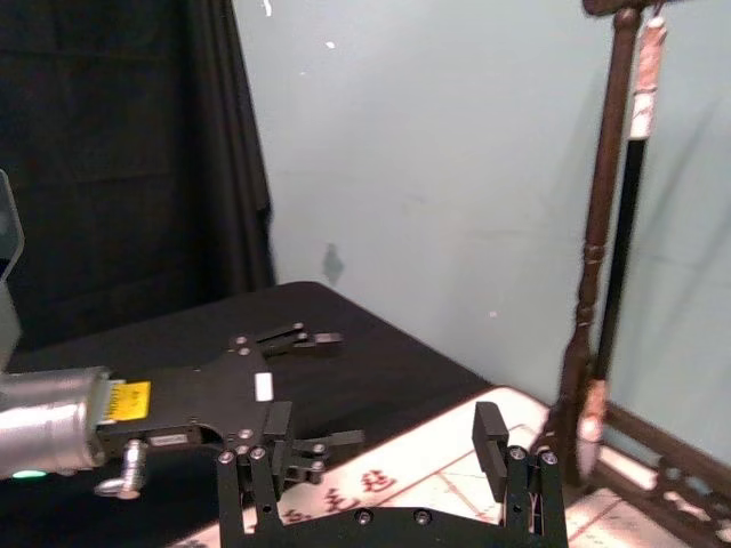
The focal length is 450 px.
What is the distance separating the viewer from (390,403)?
0.47 meters

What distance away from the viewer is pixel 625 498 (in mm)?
281

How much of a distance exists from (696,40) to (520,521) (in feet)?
1.05

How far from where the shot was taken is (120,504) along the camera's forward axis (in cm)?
35.8

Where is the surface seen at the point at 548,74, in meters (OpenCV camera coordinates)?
(0.156, -0.167, 0.373)

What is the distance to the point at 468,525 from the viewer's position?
10.2 cm

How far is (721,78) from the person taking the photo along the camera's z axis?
0.913 ft

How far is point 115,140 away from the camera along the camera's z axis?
2.527ft

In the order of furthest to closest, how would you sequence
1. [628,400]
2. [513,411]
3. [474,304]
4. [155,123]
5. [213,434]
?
1. [155,123]
2. [474,304]
3. [513,411]
4. [628,400]
5. [213,434]

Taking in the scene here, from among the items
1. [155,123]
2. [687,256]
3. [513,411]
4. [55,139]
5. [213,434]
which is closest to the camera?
[213,434]

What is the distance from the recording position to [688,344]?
332mm

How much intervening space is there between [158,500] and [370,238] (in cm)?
41.6

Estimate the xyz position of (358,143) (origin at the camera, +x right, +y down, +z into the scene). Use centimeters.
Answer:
(-0.6, -18.2, 62.2)

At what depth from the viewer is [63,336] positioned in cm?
77.5

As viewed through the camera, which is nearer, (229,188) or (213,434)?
(213,434)

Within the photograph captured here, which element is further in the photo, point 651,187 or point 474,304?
point 474,304

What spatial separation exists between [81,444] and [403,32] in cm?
48.5

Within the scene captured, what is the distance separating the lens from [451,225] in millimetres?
511

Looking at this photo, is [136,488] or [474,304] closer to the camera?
[136,488]

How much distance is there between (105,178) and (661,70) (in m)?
0.80

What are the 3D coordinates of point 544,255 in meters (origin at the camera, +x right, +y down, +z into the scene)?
(0.170, -0.018, 0.419)

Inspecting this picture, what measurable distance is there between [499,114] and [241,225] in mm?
614
